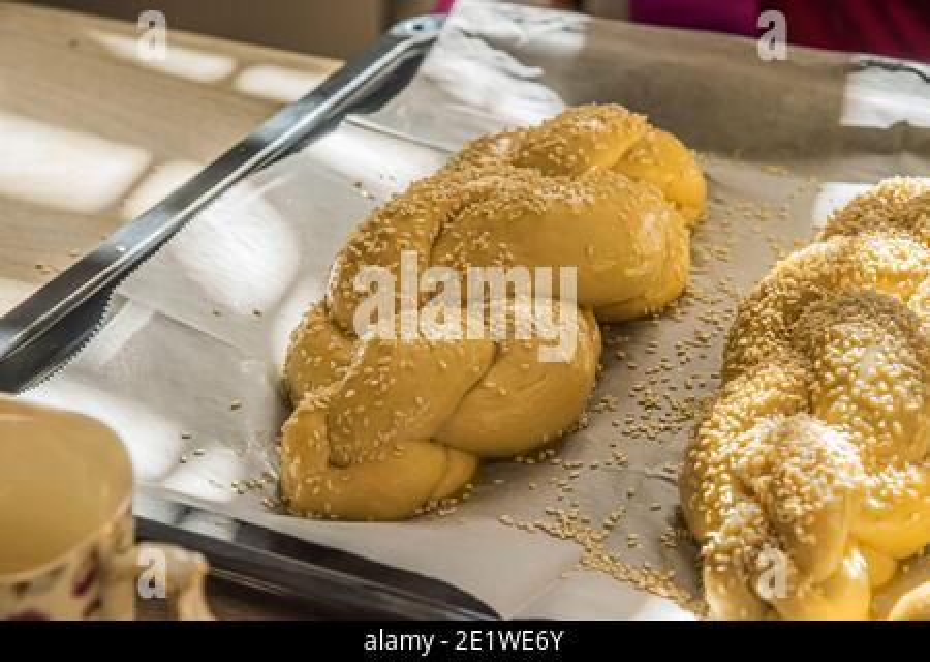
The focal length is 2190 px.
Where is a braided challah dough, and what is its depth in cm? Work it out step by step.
Position in the image: (480, 383)
Opposite edges: (290, 507), (662, 131)
Span in pixels = √((662 − 290)² + (507 − 131)²) = 529 px
Actual span ≈ 24.0 cm
Depth = focal length × actual span ÷ span in pixels = 2190 × 24.0 ÷ 529 = 99.4 cm
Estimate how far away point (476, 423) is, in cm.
94.1
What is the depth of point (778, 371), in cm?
93.3
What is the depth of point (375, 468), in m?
0.91
